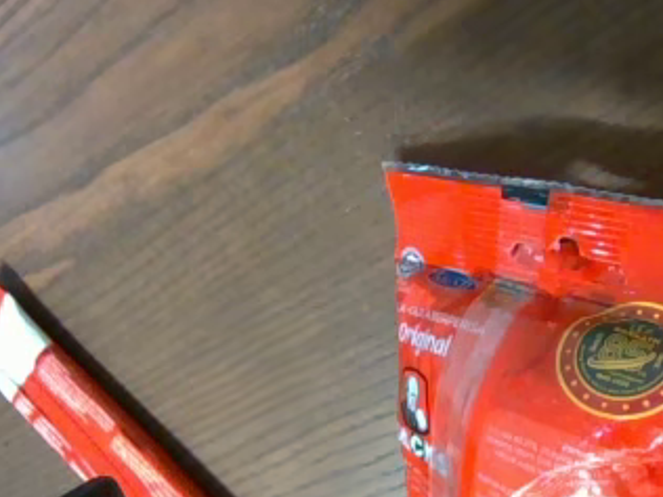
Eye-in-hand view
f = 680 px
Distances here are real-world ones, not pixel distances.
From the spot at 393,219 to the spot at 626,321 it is 8.6 cm.
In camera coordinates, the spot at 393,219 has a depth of 19.8 cm.
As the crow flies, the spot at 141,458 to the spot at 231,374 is 4.4 cm.
